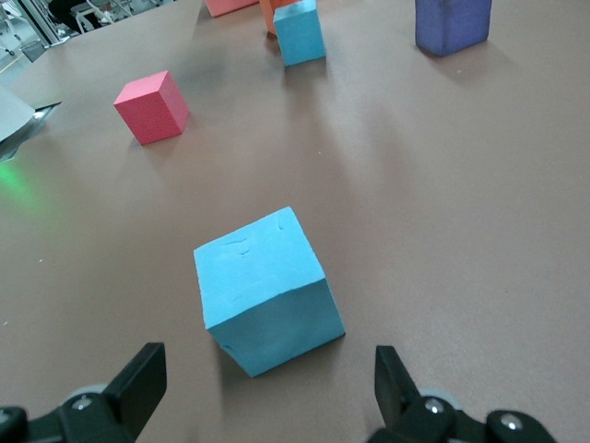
<question>In the hand cam, gripper up or down to aim squarely at the resting block seen at x=269, y=306?
Options: down | up</question>
<answer>up</answer>
<question>With depth held fixed, what translation aligns the gripper with the blue block seen at x=449, y=25?
Options: left 7.0 inches / down 9.7 inches | right 7.0 inches / down 9.7 inches | right 7.0 inches / up 9.7 inches | left 7.0 inches / up 9.7 inches</question>
<answer>right 7.0 inches / up 9.7 inches</answer>
<question>How far ahead of your fingertips is the resting block seen at x=269, y=306, counting only the way the gripper faces? Give it in inches.</question>
<answer>0.6 inches.</answer>
<question>Would the blue block seen at x=449, y=25 remain out ahead of the end effector after it moves 20 inches forward?
Options: No | Yes</question>
<answer>No</answer>
